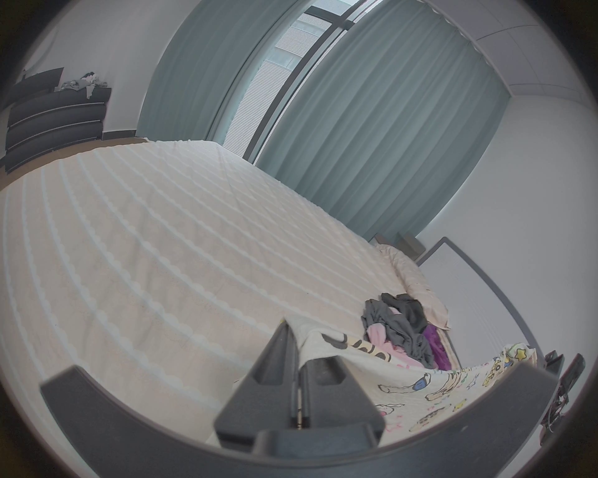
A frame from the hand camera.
Input: From the camera's point of view, which is nearer: the surface at (x=233, y=198) or the surface at (x=166, y=239)?
(1) the surface at (x=233, y=198) (2) the surface at (x=166, y=239)
Output: (2) the surface at (x=166, y=239)
Input: Say the depth of the surface at (x=368, y=278).
(1) 0.689m (2) 1.304m
Output: (1) 0.689m
Input: Which one's further back, the surface at (x=355, y=311) or the surface at (x=210, y=116)?
(1) the surface at (x=355, y=311) (2) the surface at (x=210, y=116)
Output: (2) the surface at (x=210, y=116)
Input: Determine the additional camera distance of the surface at (x=382, y=313) over the surface at (x=152, y=198).
(1) 0.271m (2) 0.185m (3) 0.127m
Output: (3) 0.127m
